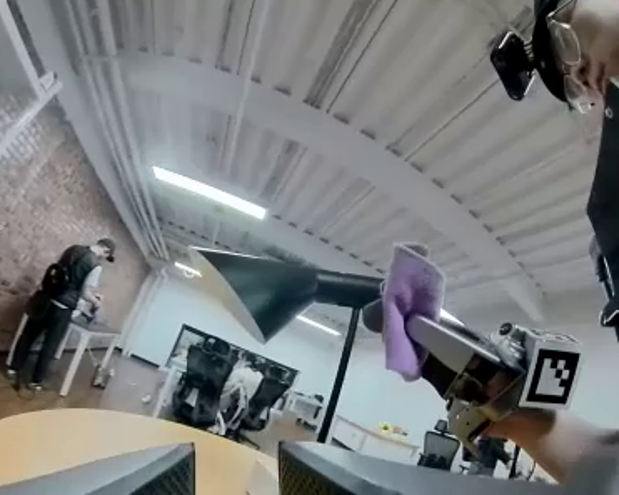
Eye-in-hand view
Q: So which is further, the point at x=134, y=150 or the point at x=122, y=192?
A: The point at x=122, y=192
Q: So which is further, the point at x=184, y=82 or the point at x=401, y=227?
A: The point at x=401, y=227
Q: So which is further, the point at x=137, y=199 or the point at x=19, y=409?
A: The point at x=137, y=199
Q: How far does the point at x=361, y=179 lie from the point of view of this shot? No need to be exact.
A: 2.6 meters
